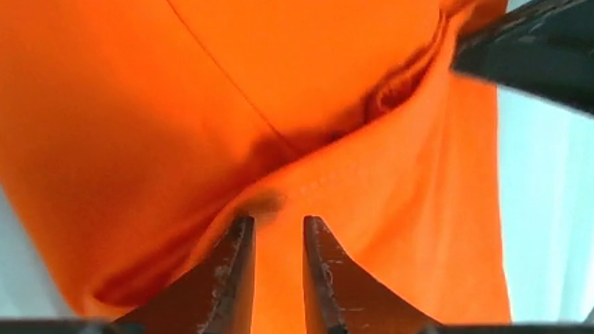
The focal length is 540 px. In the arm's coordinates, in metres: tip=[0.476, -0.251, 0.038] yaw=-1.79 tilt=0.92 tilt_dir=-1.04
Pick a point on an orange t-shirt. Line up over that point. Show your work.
Orange t-shirt: at (249, 14)
Spot straight below the gripper: (240, 208)
Error right in the picture ≈ 0.012 m
Error up in the picture ≈ 0.056 m
Picture right, in the arm's axes = (cos(yaw), sin(yaw)) = (cos(-1.79), sin(-1.79)) = (-0.217, -0.976)
Picture up, in the arm's axes = (-sin(yaw), cos(yaw)) = (0.976, -0.217)
Move = error right × picture right + error up × picture up = 0.012 × (-0.217, -0.976) + 0.056 × (0.976, -0.217) = (0.052, -0.024) m
Target = tip + move = (0.476, -0.251) + (0.052, -0.024) = (0.528, -0.275) m
Length of the move = √(0.052² + (-0.024)²) = 0.057 m
Already lined up (within 0.02 m)? 0.057 ≥ 0.02, so no
